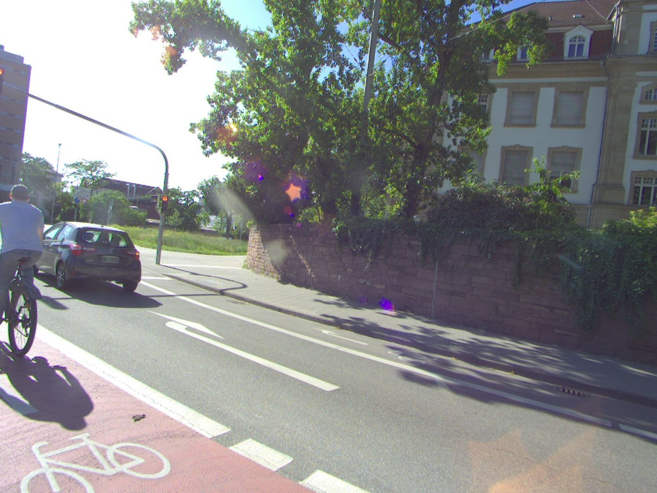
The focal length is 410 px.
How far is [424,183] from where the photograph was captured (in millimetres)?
17094

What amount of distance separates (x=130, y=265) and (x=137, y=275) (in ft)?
1.17

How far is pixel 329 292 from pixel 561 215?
7595 mm

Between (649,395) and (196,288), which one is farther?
(196,288)

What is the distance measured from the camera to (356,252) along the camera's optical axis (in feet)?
43.9

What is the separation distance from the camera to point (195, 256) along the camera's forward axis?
2751 cm

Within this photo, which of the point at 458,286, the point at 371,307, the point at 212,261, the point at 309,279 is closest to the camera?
the point at 458,286

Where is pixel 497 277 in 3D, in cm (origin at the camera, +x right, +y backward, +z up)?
(421, -1018, -75)

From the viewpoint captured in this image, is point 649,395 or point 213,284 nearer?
point 649,395

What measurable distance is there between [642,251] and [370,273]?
6.82m

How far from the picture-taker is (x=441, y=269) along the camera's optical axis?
11128 millimetres

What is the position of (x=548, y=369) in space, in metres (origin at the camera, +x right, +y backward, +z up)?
(3.87, -7.16, -2.09)

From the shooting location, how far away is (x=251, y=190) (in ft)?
63.4

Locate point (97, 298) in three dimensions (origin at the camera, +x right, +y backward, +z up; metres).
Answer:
(-5.00, -8.65, -1.08)

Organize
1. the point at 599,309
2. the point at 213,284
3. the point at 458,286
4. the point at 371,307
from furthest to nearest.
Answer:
the point at 213,284, the point at 371,307, the point at 458,286, the point at 599,309

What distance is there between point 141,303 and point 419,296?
7226mm

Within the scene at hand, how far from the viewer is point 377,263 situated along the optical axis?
12722 millimetres

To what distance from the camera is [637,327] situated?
27.3ft

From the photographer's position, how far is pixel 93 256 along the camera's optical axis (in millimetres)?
8976

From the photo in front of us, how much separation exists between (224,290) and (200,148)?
514 cm

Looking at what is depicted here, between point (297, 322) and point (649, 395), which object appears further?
point (297, 322)

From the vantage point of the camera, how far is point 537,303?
31.4ft

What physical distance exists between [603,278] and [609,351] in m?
1.50
